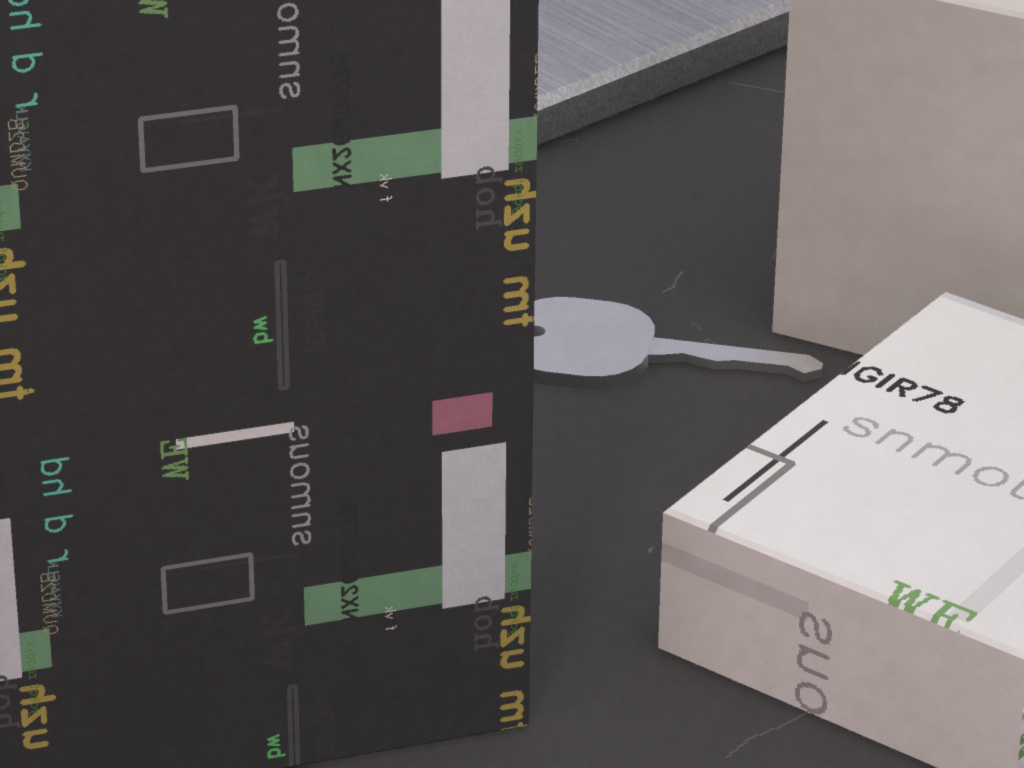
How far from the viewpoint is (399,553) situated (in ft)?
1.867

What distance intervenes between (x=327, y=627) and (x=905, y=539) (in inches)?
3.73

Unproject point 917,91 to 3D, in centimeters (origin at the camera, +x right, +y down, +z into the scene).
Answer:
(7.3, -5.3, 66.1)

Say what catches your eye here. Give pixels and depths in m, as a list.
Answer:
- key [628,345]: 0.691 m

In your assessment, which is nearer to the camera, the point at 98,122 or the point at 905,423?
the point at 98,122

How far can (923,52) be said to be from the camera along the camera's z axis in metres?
0.656

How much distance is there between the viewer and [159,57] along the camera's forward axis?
1.684ft

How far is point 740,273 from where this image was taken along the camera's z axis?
2.365ft

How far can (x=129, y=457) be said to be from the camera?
1.791ft

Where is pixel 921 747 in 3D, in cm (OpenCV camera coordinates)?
(6.5, 5.8, 58.6)

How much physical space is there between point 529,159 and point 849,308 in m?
0.163

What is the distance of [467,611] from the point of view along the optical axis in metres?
0.579

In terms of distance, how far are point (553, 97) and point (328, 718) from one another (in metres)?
0.214

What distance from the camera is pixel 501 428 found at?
0.563 meters

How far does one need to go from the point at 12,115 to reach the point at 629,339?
0.206m

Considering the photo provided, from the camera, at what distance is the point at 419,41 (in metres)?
0.524

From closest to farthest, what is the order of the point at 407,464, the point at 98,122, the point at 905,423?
the point at 98,122
the point at 407,464
the point at 905,423

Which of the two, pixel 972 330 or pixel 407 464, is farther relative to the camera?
pixel 972 330
